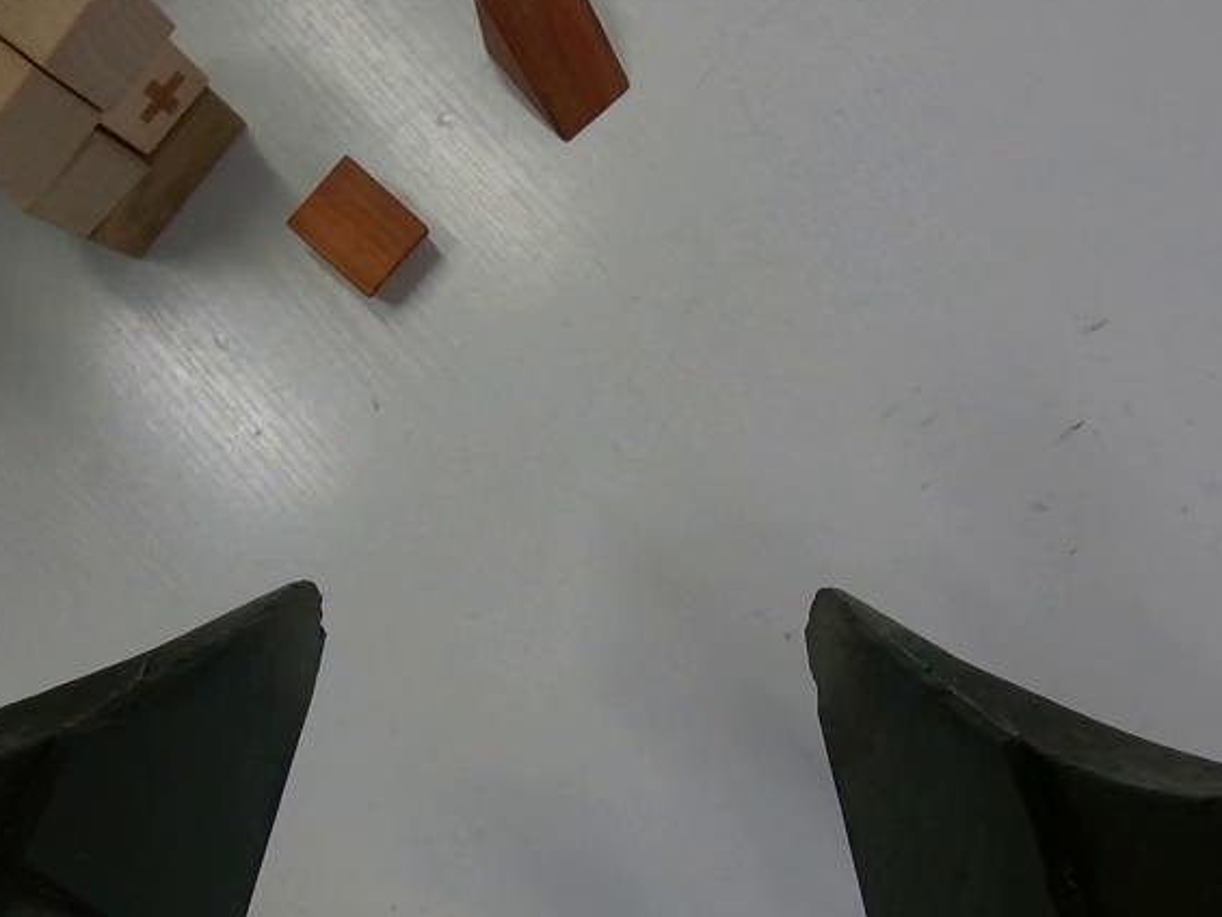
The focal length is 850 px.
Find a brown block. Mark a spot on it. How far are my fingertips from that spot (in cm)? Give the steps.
Where the fingertips would meet: at (562, 605), depth: about 14.9 cm
Brown block: at (543, 33), depth: about 26.1 cm
Forward = object depth - fingertip depth = 26.1 - 14.9 = 11.2 cm
Right of the fingertips: about -1.0 cm
Down from the fingertips: about -16.3 cm
Distance = sqrt(forward^2 + right^2 + down^2) = sqrt(11.2^2 + (-1.0)^2 + (-16.3)^2) = 19.8 cm
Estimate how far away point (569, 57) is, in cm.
27.0
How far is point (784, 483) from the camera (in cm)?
29.5
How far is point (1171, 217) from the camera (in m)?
0.292
